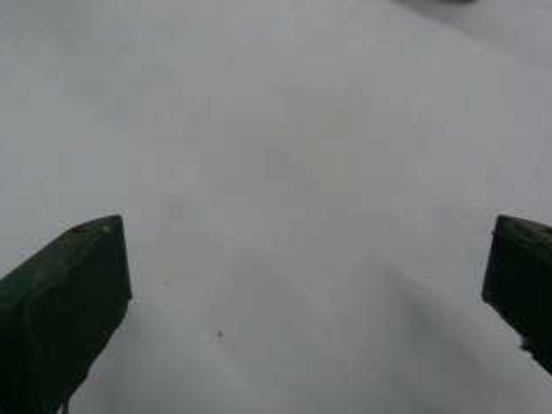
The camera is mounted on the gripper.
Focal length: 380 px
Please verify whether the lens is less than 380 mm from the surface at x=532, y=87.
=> yep
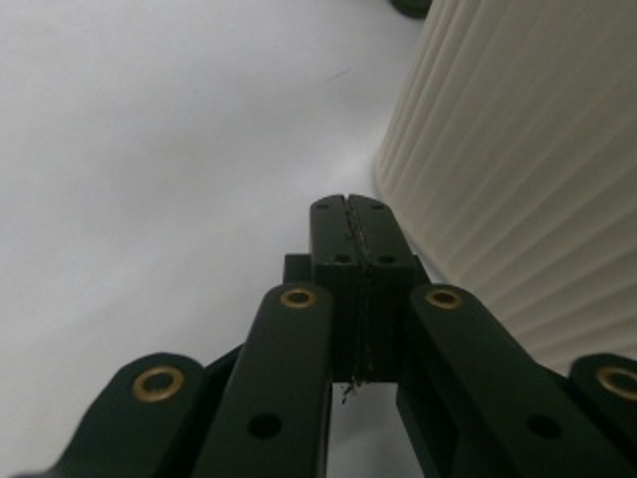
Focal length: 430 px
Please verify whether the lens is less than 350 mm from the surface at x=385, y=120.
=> yep
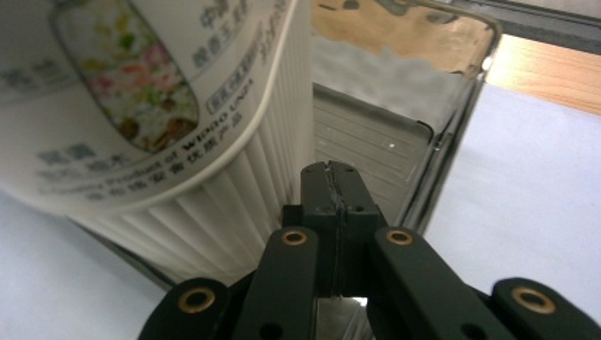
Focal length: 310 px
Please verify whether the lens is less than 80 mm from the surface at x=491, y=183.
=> nope
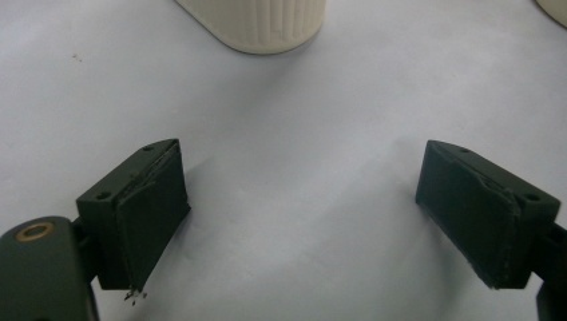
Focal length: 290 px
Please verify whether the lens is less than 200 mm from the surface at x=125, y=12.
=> yep
